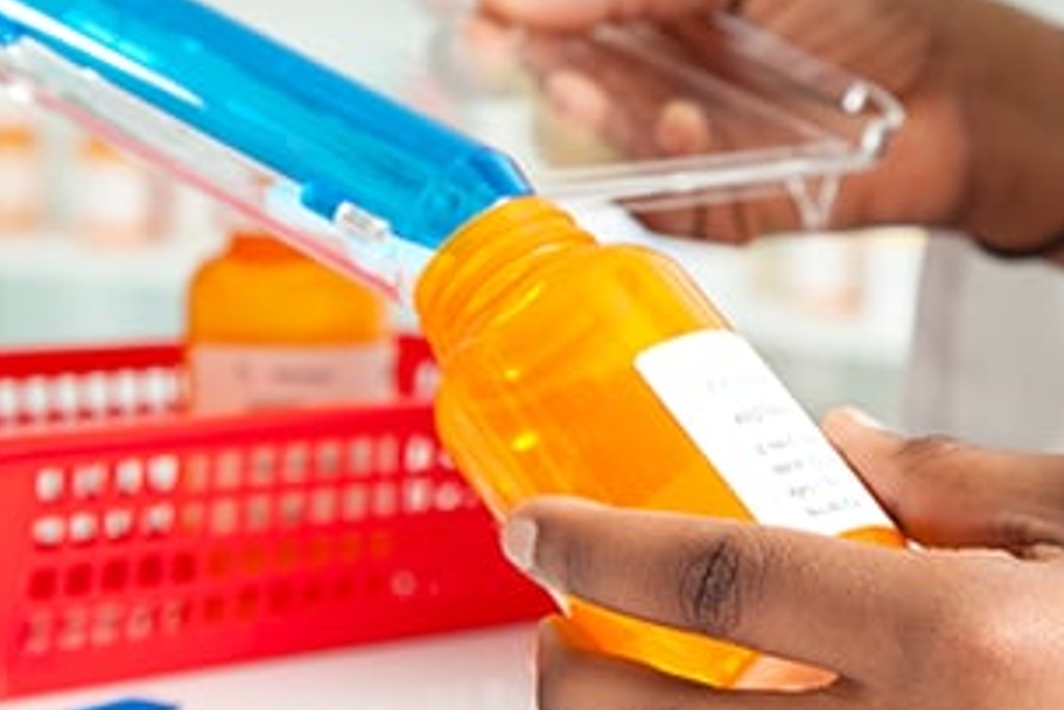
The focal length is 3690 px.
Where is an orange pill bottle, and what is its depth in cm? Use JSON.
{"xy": [621, 400], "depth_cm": 58.5}
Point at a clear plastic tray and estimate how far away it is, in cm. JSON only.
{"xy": [533, 78], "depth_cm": 82.8}
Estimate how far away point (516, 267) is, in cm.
60.4
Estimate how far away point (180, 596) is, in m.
0.702
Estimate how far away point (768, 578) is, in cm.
55.6
